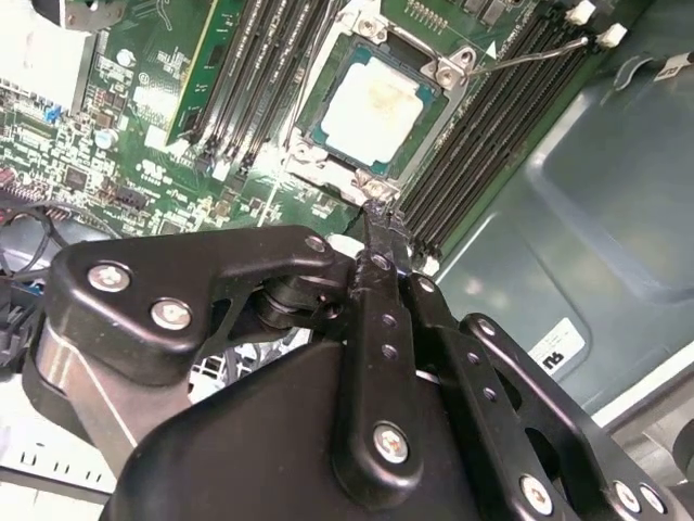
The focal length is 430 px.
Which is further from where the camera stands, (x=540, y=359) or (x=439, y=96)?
(x=439, y=96)

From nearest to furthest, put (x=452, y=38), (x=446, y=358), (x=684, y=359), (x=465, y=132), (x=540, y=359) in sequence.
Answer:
(x=446, y=358), (x=684, y=359), (x=540, y=359), (x=452, y=38), (x=465, y=132)

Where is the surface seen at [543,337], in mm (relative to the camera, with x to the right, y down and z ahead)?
(85, 34, 183)

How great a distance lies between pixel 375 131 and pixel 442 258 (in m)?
0.097

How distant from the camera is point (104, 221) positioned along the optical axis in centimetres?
26.1

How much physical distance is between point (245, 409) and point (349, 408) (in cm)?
1.6

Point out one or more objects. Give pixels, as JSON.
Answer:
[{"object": "thin steel wire lever", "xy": [538, 55]}]

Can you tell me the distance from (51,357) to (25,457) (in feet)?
0.831

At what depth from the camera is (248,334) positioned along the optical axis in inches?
4.10

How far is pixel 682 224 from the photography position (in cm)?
15.0

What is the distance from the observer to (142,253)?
79 millimetres

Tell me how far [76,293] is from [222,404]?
27 mm

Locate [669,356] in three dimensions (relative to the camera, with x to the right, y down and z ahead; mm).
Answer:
(96, 29, 125)

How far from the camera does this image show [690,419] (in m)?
0.266

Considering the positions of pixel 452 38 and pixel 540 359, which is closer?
pixel 540 359

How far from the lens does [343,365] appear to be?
0.264 feet

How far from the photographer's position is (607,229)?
17.8cm

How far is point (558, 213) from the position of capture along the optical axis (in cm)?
20.7
